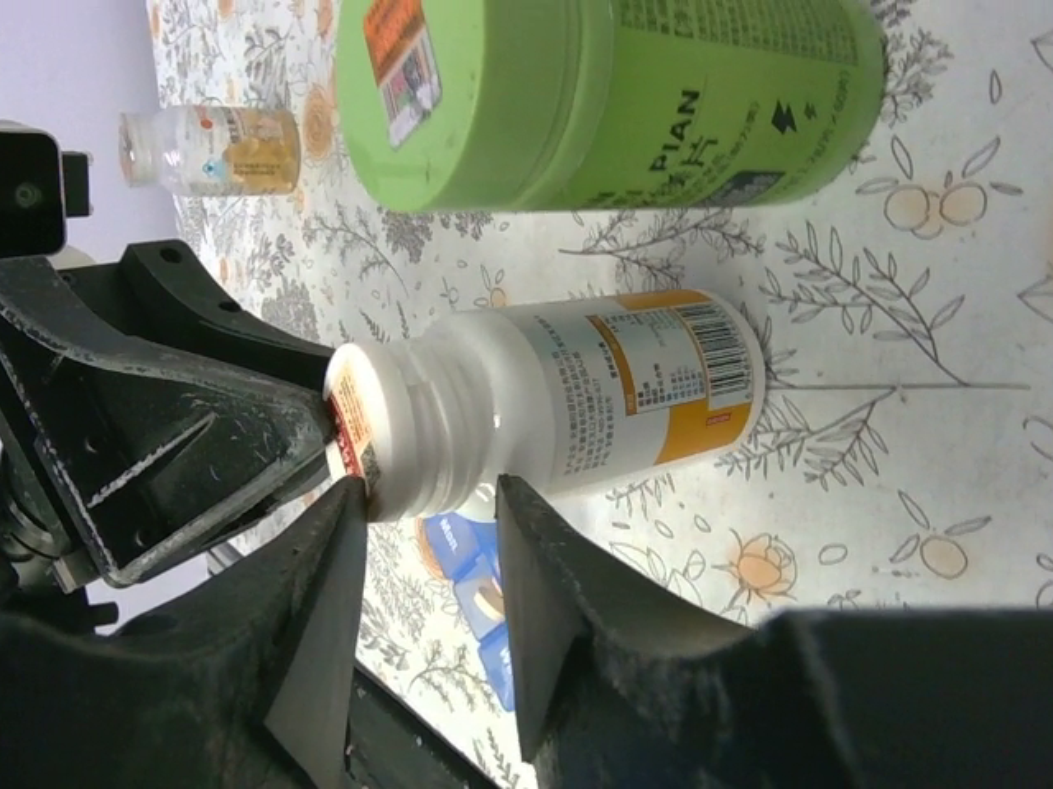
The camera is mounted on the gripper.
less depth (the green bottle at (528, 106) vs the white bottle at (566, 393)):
green bottle
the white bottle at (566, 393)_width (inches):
2
